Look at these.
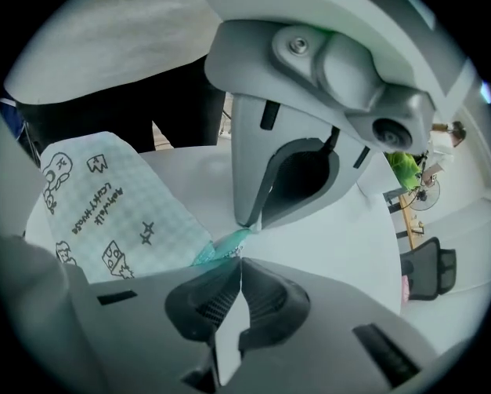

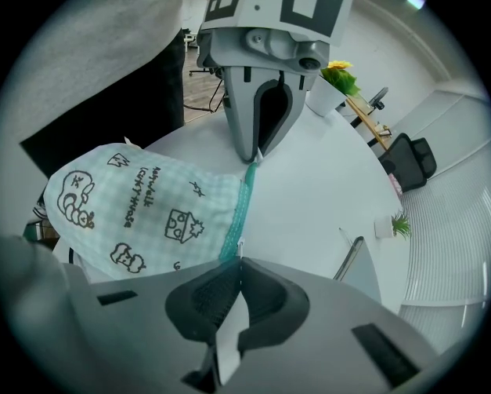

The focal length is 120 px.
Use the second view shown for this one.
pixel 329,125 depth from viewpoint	11.2 in.
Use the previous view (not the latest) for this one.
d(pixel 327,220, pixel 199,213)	7.1 in.
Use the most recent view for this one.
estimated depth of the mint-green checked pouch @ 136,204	2.5 in.
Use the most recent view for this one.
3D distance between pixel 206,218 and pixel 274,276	2.5 in.
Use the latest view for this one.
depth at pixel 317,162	7.8 in.
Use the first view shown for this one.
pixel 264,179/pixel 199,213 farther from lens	Pixel 199,213.
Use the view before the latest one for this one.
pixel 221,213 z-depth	4.7 in.
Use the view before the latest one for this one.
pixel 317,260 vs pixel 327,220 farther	Pixel 327,220.
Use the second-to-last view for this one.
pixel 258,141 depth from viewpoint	2.8 in.
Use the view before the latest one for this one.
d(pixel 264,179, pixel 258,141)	1.2 in.
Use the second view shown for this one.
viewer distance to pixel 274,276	2.5 in.
